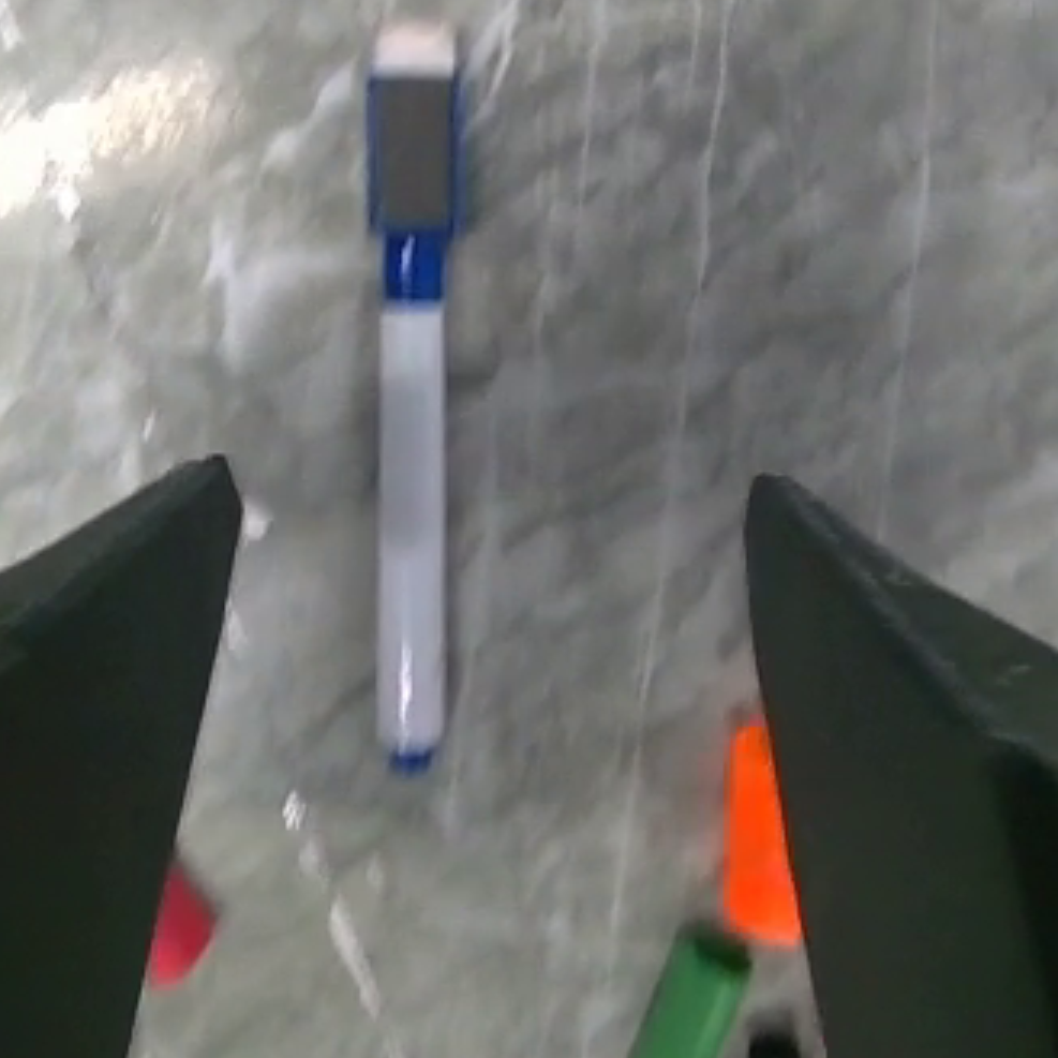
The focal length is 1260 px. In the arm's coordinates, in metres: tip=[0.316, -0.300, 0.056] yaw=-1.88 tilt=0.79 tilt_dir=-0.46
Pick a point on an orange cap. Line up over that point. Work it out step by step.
Orange cap: at (760, 905)
Spot straight below the gripper: (460, 434)
Offset right in the image ≈ 0.047 m
Offset up in the image ≈ -0.074 m
Image right, in the arm's axes = (cos(yaw), sin(yaw)) = (cos(-1.88), sin(-1.88)) = (-0.304, -0.953)
Image up, in the arm's axes = (-sin(yaw), cos(yaw)) = (0.953, -0.304)
Move = offset right × image right + offset up × image up = 0.047 × (-0.304, -0.953) + (-0.074) × (0.953, -0.304) = (-0.085, -0.022) m
New position = tip + move = (0.316, -0.300) + (-0.085, -0.022) = (0.231, -0.322) m
Length of the move = √((-0.085)² + (-0.022)²) = 0.088 m
Lined up to begin with (within 0.02 m)? 0.088 ≥ 0.02, so no
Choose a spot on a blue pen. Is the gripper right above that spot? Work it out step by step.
Blue pen: at (410, 91)
Spot straight below the gripper: (460, 434)
Offset right in the image ≈ -0.008 m
Offset up in the image ≈ 0.050 m
Image right, in the arm's axes = (cos(yaw), sin(yaw)) = (cos(-1.88), sin(-1.88)) = (-0.304, -0.953)
Image up, in the arm's axes = (-sin(yaw), cos(yaw)) = (0.953, -0.304)
Move = offset right × image right + offset up × image up = -0.008 × (-0.304, -0.953) + 0.050 × (0.953, -0.304) = (0.050, -0.008) m
New position = tip + move = (0.316, -0.300) + (0.050, -0.008) = (0.366, -0.308) m
Length of the move = √(0.050² + (-0.008)²) = 0.051 m
Lined up (within 0.02 m)? 0.051 ≥ 0.02, so no
